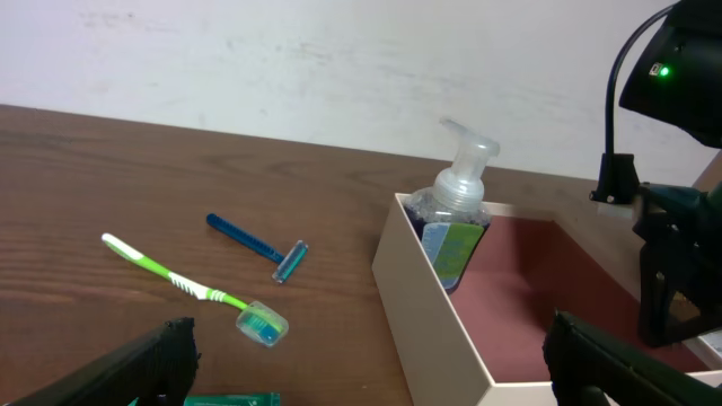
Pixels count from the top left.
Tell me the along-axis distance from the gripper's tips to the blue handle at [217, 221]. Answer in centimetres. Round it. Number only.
26
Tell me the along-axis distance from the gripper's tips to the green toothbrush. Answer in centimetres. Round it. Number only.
15
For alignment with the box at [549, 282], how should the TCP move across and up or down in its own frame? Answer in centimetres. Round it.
right 20 / down 18
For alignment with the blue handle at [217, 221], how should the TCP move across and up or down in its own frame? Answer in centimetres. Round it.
left 15 / down 11
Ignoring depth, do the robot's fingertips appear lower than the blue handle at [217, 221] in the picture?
yes
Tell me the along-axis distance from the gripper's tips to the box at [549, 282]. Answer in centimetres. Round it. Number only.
25
